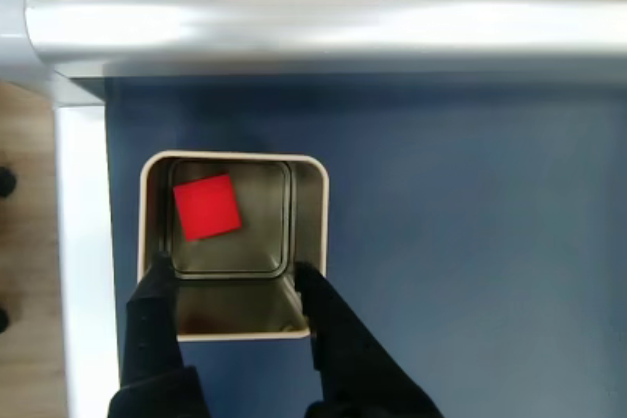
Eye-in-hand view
**To widen the gap between the red cube @ (205, 206) and the silver rail @ (86, 272) by moving only the red cube @ (205, 206), should it be shoved right or left in the image?**
right

**If the image centre were the origin and the x-axis pointed left, would the silver rail @ (86, 272)'s x value be negative or positive?**
positive

